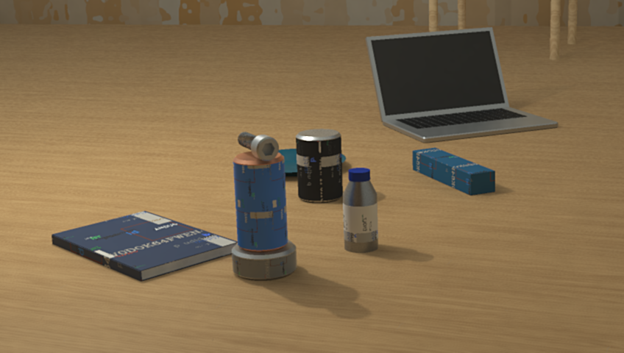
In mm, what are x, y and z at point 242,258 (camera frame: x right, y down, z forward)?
(-89, 105, 1321)

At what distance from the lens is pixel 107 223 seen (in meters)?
1.548

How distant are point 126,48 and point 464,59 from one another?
182.4cm

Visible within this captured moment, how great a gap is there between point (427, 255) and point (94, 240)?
0.475 m

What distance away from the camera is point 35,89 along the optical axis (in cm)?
294.8

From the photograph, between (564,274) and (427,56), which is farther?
(427,56)

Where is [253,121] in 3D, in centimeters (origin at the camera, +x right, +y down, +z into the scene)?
(-13.4, -12.6, 236.0)

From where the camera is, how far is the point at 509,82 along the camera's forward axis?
2755 millimetres

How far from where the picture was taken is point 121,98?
8.967ft

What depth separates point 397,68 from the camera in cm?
229.6

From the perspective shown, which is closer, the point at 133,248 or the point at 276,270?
the point at 276,270

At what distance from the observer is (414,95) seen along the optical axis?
7.525ft

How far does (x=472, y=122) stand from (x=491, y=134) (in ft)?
0.287

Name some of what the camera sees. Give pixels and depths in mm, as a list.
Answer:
- laptop [444,86]: 2321 mm
- bottle [360,212]: 1403 mm

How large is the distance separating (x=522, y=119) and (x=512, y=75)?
2.268 feet

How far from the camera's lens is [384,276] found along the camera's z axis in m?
1.324

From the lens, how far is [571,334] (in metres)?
1.121
